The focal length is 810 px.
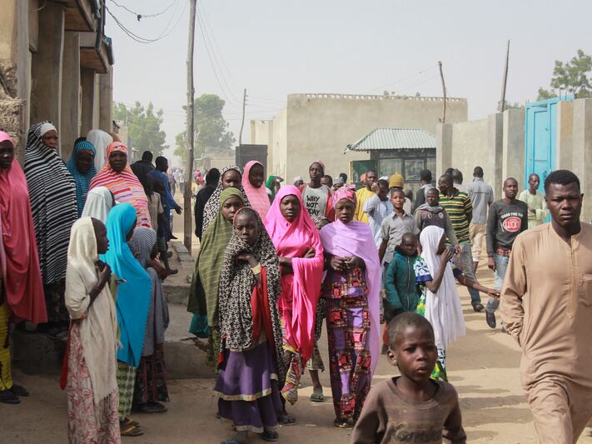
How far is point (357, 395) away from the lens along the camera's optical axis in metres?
6.30

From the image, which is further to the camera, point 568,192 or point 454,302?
point 454,302

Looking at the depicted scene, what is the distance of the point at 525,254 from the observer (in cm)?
449

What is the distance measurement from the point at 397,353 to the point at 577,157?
623 inches

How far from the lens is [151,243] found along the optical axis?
6.31 meters

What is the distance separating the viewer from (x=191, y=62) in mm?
19179

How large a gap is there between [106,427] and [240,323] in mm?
1143

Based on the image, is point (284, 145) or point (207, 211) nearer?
point (207, 211)

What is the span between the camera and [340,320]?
6.37 meters

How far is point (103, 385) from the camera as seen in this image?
16.9 feet

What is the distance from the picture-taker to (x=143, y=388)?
637 centimetres

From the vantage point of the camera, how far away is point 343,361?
631 cm

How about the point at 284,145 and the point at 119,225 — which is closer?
the point at 119,225

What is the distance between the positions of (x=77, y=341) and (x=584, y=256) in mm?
3048

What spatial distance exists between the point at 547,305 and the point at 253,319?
2.13 m

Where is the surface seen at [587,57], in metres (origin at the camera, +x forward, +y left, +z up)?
(46.81, -16.74, 9.42)

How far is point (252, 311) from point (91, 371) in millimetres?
1229

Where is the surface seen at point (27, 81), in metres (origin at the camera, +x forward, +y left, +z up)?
(7.77, 2.56, 1.35)

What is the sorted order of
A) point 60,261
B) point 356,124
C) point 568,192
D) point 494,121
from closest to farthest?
point 568,192 < point 60,261 < point 494,121 < point 356,124

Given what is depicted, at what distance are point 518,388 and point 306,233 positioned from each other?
2790mm

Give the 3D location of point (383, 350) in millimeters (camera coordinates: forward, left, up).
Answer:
(8957, -962, -1411)

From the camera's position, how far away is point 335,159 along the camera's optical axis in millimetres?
41601

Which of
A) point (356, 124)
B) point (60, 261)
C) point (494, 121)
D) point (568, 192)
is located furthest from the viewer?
point (356, 124)
